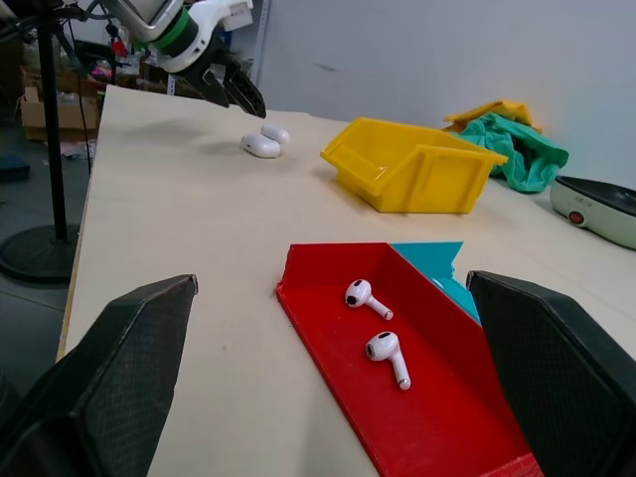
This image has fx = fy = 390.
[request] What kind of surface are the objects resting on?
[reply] They are on a pale, cream-coloured tabletop.
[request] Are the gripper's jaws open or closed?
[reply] The gripper is open, with its two jaws spread wide apart.
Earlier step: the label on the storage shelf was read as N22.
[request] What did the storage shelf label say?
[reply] It said N22.
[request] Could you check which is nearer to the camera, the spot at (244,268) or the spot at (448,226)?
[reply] The spot at (244,268).
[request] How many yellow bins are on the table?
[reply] There is one yellow bin.
